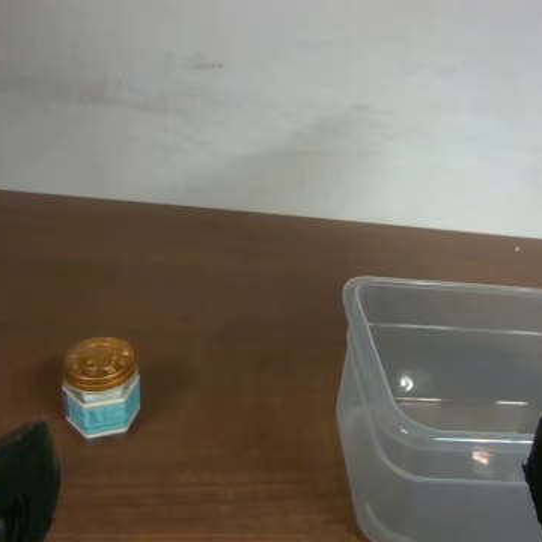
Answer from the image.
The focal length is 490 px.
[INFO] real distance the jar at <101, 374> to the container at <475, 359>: 24.9 centimetres
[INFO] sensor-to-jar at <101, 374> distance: 27.6 centimetres
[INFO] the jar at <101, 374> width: 4.2 centimetres
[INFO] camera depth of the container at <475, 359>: 35.0 centimetres
